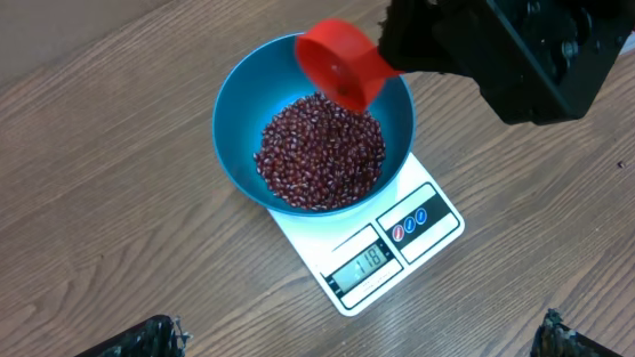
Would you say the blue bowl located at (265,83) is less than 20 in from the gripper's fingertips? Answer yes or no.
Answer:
Yes
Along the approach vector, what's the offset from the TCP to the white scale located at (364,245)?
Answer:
Roughly 23.6 cm
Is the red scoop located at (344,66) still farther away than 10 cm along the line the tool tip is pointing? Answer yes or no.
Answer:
Yes
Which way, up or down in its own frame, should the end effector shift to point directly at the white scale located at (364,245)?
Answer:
Down
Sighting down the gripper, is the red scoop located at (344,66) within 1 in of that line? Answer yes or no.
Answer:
No
